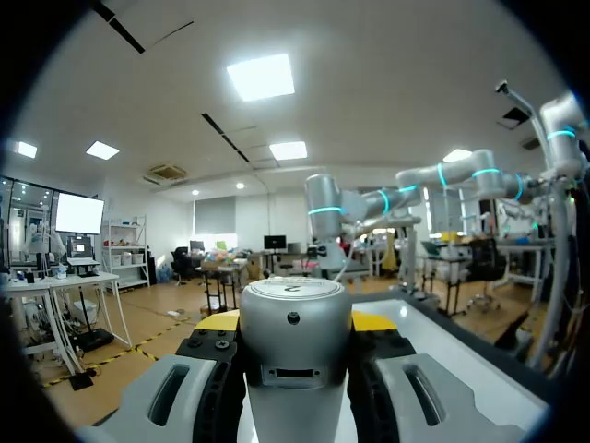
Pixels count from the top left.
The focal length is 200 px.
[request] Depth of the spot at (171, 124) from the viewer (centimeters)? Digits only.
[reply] 194.1
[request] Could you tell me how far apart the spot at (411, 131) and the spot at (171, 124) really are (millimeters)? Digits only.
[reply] 3609
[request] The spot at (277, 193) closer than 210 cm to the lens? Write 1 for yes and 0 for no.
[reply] 0
